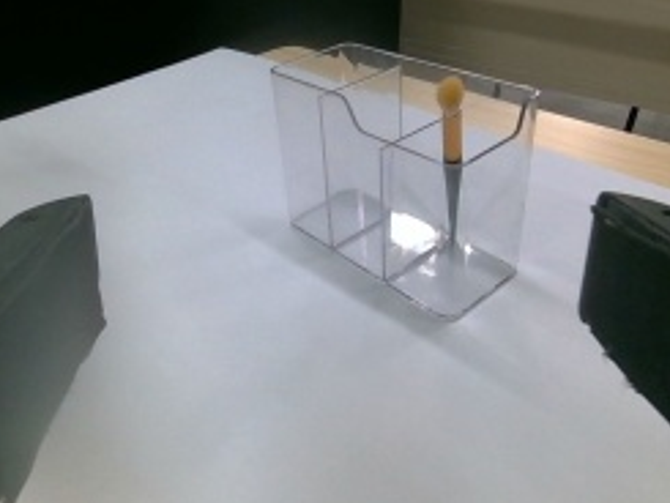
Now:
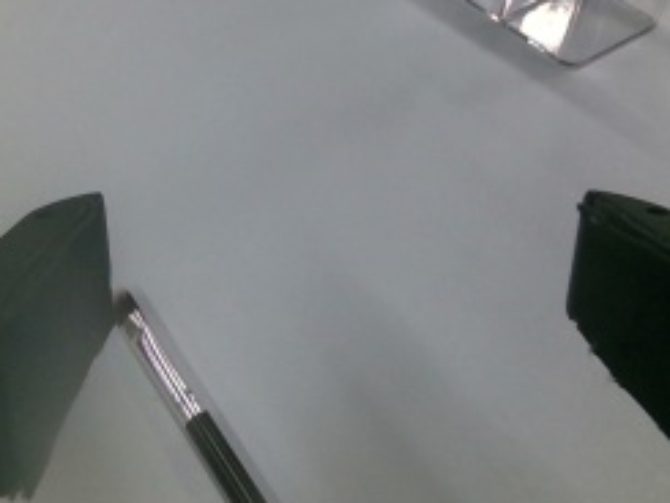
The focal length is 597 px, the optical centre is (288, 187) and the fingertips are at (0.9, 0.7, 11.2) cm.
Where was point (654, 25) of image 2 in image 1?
[515, 272]
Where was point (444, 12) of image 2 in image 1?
[337, 277]
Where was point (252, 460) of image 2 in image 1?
out of view
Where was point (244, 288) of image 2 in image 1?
out of view
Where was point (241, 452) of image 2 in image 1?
out of view
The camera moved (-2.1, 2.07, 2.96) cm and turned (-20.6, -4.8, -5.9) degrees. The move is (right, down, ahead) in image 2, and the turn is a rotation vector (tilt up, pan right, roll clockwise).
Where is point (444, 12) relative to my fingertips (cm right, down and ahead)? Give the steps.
Same point in image 1: (337, 277)
Lens distortion: small
With the camera's turn undone = (337, 277) rotated by (20.6, 4.8, 5.9) degrees = (391, 67)
Disparity in y = 67 - 12 = 55 px
Pixels from centre = 67 - 187 = -120 px
Depth = (focal length * move down - pixels from centre * move ahead) / disparity = (597 * 2.07 - (-120) * 2.96) / 55 = (1235.79 - (-355.2)) / 55 = 1590.99 / 55 = 28.9 cm
Right of the camera = (x - centre x) * depth / focal length = (444 - 288) * 28.9 / 597 = 7.6 cm
Down from the camera = (y - centre y) * depth / focal length = (12 - 187) * 28.9 / 597 = -8.5 cm
Offset = (right, down, depth) - fingertips = (7.6, -8.5, 28.9) - (0.9, 0.7, 11.2) = (6.7, -9.2, 17.7) cm
Between the fingers? no
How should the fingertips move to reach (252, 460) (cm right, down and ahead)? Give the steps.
Same point in image 1: out of view, so can't triangulate
Depth by eye ≈ 16.0 cm
Right of the camera = (x - centre x) * depth / focal length = (252 - 288) * 16.0 / 597 = -1.0 cm
Down from the camera = (y - centre y) * depth / focal length = (460 - 187) * 16.0 / 597 = 7.3 cm
Offset = (right, down, depth) - fingertips = (-1.0, 7.3, 16.0) - (0.9, 0.7, 11.2) = (-1.9, 6.6, 4.8) cm
Between the fingers? no
